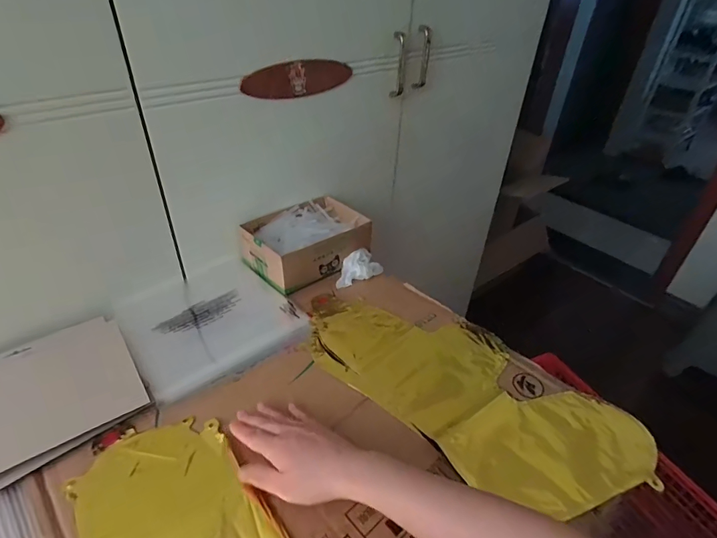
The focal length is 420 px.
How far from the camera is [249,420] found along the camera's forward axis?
0.44 metres

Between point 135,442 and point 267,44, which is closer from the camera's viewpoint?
point 135,442

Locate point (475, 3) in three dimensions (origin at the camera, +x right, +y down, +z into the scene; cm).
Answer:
(18.8, -42.6, 66.9)

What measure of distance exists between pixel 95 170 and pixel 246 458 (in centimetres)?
48.0

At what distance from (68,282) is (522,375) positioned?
64.3 cm

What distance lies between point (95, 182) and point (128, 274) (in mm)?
144

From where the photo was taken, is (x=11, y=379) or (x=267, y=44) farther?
(x=267, y=44)

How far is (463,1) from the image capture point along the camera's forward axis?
2.227ft

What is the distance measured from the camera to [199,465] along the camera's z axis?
0.42 metres

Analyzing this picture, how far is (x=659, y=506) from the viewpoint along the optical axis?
2.477 ft

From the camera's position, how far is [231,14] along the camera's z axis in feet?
2.16

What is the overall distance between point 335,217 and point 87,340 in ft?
1.41

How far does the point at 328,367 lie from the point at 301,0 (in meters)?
0.56

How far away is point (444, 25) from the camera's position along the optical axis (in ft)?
2.36

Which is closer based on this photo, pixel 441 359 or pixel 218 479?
pixel 218 479

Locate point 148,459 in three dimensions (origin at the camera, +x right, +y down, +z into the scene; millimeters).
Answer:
(-213, 194, 424)

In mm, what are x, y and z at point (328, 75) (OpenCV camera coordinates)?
(-47, -304, 658)

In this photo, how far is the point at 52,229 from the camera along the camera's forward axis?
0.59 metres

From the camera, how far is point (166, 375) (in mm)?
662

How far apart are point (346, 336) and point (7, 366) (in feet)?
1.41

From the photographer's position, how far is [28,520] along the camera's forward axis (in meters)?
0.38

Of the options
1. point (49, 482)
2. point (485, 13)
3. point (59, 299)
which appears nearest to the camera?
point (49, 482)

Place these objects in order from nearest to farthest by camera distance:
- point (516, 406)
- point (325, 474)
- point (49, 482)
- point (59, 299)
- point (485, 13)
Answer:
point (325, 474) → point (49, 482) → point (516, 406) → point (59, 299) → point (485, 13)
